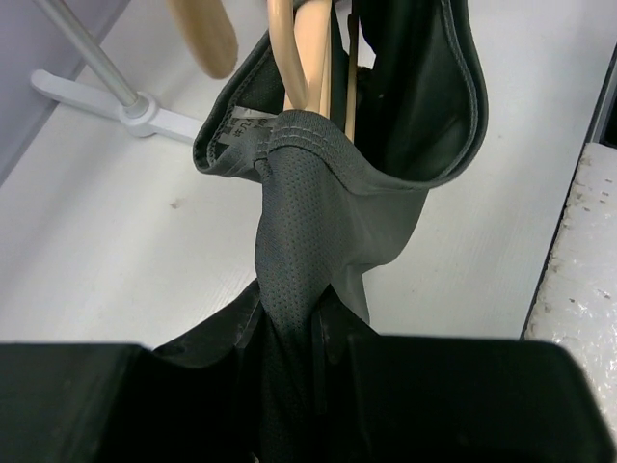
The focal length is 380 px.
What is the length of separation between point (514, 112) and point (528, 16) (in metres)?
0.155

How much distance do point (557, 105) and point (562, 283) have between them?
229 mm

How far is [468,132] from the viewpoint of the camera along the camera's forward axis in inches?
6.66

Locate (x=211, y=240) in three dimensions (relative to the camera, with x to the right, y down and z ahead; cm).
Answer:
(-11.7, 0.4, 47.7)

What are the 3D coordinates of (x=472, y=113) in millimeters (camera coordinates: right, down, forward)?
(75, -55, 166)

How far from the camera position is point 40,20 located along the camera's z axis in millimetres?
528

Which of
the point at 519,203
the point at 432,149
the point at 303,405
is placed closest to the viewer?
the point at 303,405

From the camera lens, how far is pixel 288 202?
106mm

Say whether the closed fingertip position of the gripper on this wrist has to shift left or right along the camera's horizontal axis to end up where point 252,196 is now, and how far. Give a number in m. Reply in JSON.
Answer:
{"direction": "left", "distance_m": 0.062}

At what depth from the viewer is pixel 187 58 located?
561 millimetres

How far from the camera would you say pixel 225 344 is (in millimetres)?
79

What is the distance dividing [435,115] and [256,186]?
1.105ft

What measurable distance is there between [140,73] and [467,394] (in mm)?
648

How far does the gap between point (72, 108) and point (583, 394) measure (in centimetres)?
67.9

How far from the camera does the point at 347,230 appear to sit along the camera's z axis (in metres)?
0.132

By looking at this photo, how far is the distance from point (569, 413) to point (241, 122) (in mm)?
149

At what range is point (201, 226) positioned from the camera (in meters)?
0.483

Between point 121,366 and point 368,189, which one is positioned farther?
point 368,189

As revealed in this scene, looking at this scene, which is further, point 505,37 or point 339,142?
point 505,37

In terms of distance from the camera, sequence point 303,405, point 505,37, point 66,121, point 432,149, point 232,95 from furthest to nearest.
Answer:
1. point 66,121
2. point 505,37
3. point 432,149
4. point 232,95
5. point 303,405

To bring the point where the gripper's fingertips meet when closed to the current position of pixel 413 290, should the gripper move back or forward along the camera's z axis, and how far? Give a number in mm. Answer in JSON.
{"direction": "forward", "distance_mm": 282}

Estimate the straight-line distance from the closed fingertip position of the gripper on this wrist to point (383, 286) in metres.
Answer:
0.305

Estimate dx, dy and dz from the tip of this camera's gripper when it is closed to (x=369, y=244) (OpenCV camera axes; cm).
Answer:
(3.3, -1.4, 0.9)

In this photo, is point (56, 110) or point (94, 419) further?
point (56, 110)

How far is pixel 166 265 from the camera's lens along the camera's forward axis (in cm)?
47.4

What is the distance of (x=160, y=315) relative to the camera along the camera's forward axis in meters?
0.457

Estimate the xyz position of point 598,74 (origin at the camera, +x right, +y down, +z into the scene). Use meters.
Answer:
(0.378, -0.209, 0.479)
